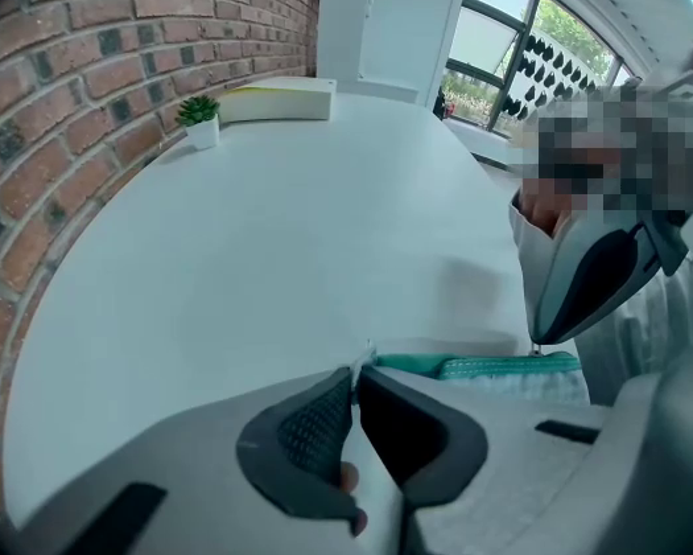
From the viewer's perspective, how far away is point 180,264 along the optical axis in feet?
0.47

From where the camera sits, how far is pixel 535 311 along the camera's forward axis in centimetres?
9.6

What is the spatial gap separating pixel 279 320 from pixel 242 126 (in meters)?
0.42

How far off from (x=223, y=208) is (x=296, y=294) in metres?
0.13

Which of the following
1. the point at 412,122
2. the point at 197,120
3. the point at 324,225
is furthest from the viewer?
the point at 412,122

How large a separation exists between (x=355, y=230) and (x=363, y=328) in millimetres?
90

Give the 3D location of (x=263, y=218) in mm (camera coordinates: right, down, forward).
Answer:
(-79, -55, 177)

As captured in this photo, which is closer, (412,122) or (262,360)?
(262,360)

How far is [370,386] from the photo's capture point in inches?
3.65

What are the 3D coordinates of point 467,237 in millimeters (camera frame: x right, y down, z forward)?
(127, -42, 186)

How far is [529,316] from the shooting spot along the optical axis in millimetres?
101

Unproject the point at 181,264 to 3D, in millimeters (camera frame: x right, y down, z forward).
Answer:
(-140, -10, 142)

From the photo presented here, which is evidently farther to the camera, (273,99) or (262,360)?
(273,99)

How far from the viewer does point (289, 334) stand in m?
0.12

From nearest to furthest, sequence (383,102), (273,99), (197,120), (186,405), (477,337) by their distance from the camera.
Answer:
(186,405) → (477,337) → (197,120) → (273,99) → (383,102)

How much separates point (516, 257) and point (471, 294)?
96 millimetres

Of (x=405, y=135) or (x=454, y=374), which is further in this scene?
(x=405, y=135)

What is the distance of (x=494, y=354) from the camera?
0.395 feet

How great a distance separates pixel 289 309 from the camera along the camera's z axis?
131 mm

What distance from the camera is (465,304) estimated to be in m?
0.14

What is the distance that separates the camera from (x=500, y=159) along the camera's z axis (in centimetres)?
182.1

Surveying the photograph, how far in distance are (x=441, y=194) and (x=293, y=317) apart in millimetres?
224

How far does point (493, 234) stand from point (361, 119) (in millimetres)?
374
